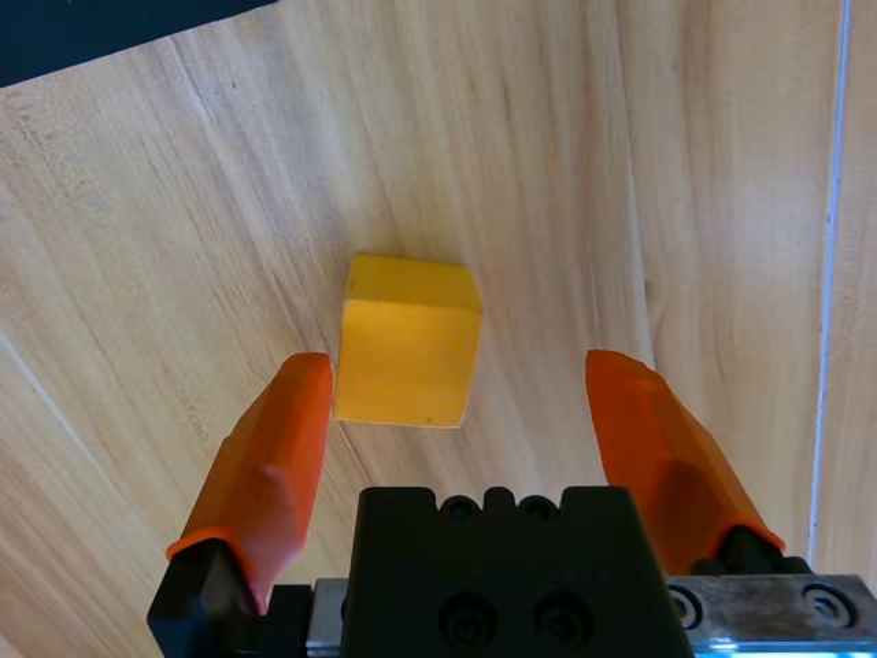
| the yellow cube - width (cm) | 3.9 |
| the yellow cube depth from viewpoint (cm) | 15.2 |
